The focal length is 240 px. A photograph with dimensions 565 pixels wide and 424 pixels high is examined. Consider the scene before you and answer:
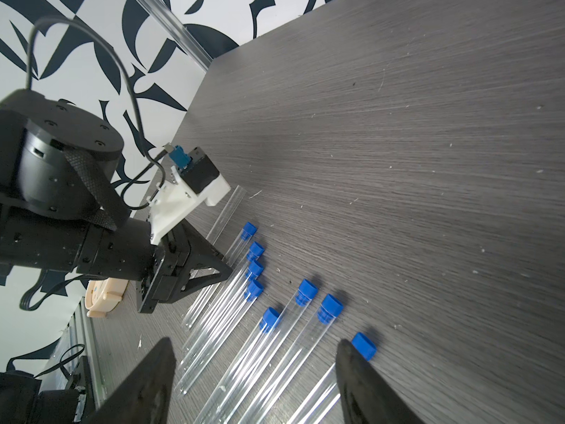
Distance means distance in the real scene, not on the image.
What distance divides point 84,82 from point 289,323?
0.69 meters

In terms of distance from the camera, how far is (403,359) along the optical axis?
17.0cm

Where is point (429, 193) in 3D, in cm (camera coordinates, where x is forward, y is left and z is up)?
(20.1, -11.7, 1.4)

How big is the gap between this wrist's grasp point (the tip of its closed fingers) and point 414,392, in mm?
126

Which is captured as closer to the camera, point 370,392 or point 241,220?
point 370,392

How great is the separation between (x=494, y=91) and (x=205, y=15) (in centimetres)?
63.9

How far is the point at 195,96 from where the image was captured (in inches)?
27.99

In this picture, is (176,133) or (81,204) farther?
(176,133)

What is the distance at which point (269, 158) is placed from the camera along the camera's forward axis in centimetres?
35.5

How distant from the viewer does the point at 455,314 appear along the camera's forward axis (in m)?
0.16

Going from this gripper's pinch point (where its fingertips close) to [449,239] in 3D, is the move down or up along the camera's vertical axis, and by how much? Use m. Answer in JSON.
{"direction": "up", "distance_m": 0.033}

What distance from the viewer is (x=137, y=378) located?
62 mm

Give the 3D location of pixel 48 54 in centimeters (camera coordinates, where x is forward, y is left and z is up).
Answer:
(47.8, 51.6, 32.3)

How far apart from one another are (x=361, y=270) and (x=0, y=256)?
0.27 metres

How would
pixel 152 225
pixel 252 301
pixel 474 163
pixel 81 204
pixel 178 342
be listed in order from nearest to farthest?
pixel 81 204, pixel 474 163, pixel 152 225, pixel 252 301, pixel 178 342

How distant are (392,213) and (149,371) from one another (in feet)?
0.67

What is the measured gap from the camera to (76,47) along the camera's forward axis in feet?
1.66

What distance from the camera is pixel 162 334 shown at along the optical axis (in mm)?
335

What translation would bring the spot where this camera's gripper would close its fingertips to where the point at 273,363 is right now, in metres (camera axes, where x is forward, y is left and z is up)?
(0.130, 0.002, -0.083)

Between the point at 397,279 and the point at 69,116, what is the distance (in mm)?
259

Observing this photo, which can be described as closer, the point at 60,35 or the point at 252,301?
the point at 252,301

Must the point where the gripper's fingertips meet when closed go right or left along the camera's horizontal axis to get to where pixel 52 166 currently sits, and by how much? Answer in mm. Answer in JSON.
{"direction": "left", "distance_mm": 134}

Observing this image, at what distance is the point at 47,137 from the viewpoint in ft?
0.41

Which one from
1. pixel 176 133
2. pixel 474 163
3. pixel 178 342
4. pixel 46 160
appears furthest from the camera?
pixel 176 133

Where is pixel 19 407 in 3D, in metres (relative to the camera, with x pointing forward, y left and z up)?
(0.301, 0.374, -0.260)

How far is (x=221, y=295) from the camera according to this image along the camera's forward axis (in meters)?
0.30

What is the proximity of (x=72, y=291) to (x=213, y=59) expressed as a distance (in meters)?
0.74
